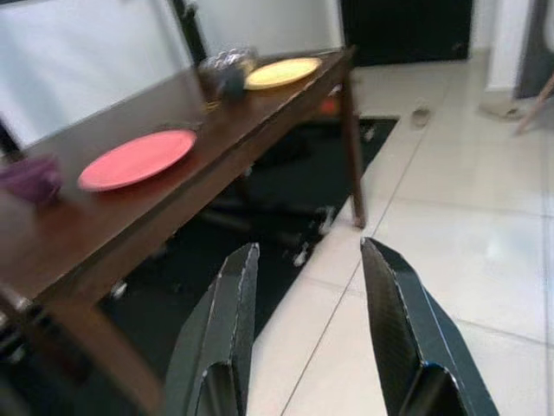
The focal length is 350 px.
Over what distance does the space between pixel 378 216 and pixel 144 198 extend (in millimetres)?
1065

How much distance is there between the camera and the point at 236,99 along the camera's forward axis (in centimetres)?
84.0

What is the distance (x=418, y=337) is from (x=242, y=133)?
0.598 metres

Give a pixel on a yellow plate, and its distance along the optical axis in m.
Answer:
(282, 73), 0.921 m

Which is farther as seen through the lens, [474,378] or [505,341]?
[505,341]

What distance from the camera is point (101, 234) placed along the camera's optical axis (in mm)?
448

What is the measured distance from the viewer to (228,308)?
0.252 feet

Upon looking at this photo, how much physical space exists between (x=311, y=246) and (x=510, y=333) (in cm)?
64.2

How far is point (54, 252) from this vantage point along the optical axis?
17.22 inches

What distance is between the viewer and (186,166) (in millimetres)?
571

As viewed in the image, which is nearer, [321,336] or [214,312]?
[214,312]

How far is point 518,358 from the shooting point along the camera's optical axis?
0.823 meters

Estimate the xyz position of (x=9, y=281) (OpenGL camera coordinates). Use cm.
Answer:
(-32.0, -8.8, -40.9)

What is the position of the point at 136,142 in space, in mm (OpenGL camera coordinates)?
(-294, 128, -707)

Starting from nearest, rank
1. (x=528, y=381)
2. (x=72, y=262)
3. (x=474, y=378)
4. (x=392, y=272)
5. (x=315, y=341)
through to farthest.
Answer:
(x=474, y=378)
(x=392, y=272)
(x=72, y=262)
(x=528, y=381)
(x=315, y=341)

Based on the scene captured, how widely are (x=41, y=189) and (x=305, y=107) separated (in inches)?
21.60

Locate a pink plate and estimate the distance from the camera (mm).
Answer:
[137, 158], 661 mm

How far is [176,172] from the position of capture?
1.835 ft

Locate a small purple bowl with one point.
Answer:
(30, 178)

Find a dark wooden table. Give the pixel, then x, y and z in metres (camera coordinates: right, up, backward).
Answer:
[165,208], at (-0.165, -0.003, -0.499)

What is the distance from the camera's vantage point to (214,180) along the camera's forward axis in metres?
0.577
